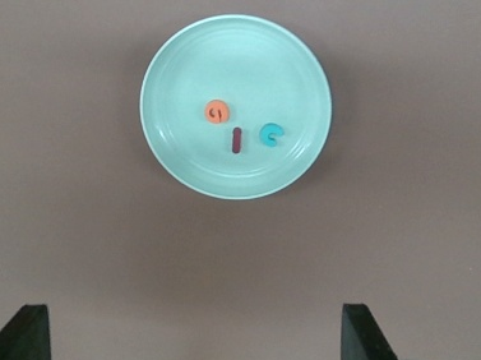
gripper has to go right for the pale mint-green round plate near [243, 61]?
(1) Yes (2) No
1
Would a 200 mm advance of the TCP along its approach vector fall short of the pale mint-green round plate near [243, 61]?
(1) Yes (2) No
1
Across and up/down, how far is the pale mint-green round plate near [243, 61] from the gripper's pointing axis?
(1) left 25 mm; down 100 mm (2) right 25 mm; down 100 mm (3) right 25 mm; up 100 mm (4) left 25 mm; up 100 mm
3
